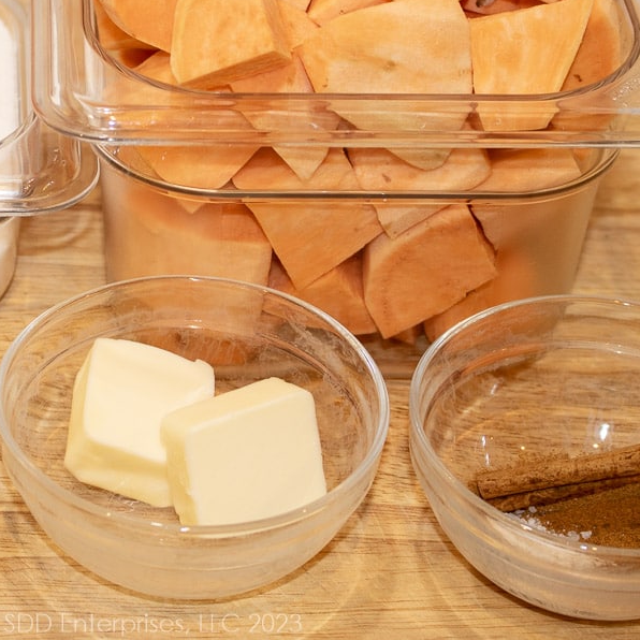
The span of the small glass bowl at pixel (249,358) from edge to edge is 0.10 m.
